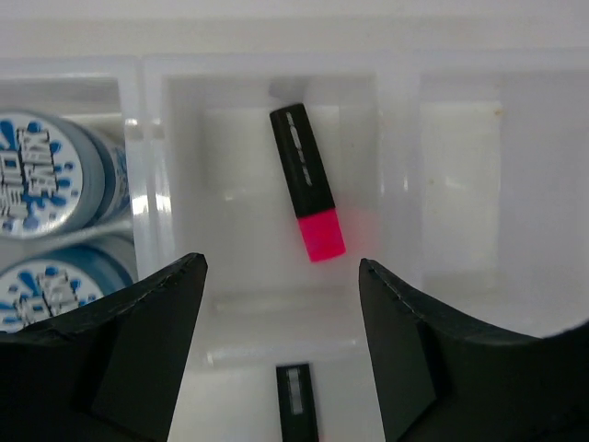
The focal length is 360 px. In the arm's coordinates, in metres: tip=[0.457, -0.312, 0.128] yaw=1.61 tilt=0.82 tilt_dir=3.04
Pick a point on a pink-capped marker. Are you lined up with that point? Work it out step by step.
Pink-capped marker: at (309, 191)
Going straight down, the gripper lands at: (265, 237)
Gap right in the picture ≈ 0.028 m
Gap up in the picture ≈ 0.032 m
Picture right, in the arm's axes = (cos(yaw), sin(yaw)) = (cos(1.61), sin(1.61)) = (-0.039, 0.999)
Picture up, in the arm's axes = (-sin(yaw), cos(yaw)) = (-0.999, -0.039)
Move = gap right * picture right + gap up * picture up = 0.028 * (-0.039, 0.999) + 0.032 * (-0.999, -0.039) = (-0.033, 0.027) m
Target = tip + move = (0.457, -0.312) + (-0.033, 0.027) = (0.424, -0.285) m
Distance to move = sqrt((-0.033)^2 + 0.027^2) = 0.043 m
Lined up (within 0.02 m)? 0.043 >= 0.02, so no
